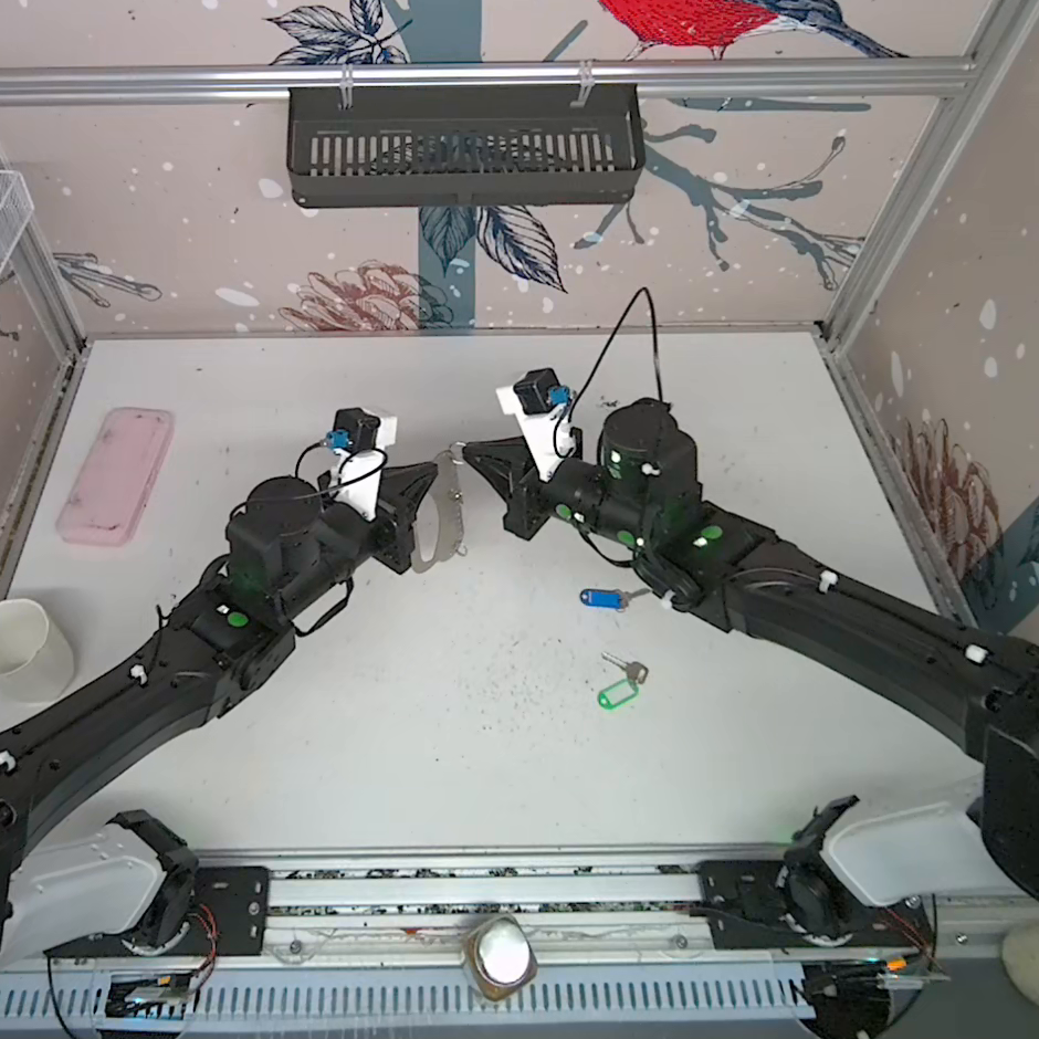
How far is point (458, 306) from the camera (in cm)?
127.0
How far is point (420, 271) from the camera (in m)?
1.220
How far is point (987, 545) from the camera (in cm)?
95.3
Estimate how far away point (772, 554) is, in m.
0.590
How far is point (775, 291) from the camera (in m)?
1.234
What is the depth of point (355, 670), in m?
0.906
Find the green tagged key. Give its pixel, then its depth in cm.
(618, 693), 88.3 cm
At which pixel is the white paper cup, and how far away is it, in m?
(10, 633), 0.828 m
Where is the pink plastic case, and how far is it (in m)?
(106, 504), 1.030 m
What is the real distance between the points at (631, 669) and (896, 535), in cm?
40.4
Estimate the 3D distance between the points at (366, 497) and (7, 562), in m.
0.634
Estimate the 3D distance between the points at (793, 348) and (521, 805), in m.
0.795
